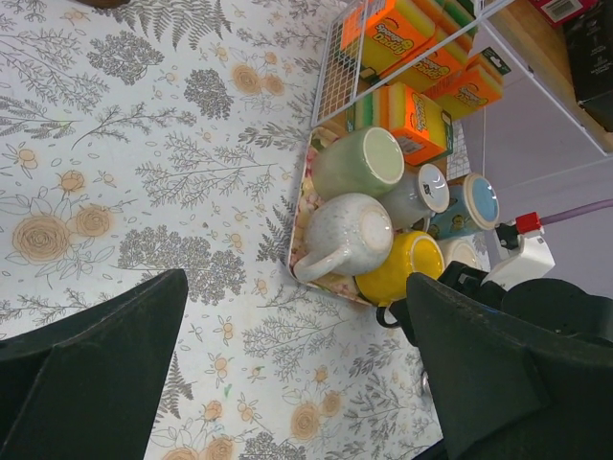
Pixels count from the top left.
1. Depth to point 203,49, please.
about 17.1 in
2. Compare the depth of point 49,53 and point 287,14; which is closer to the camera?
point 49,53
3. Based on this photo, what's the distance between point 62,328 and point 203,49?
about 16.7 in
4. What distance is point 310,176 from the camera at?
about 19.2 in
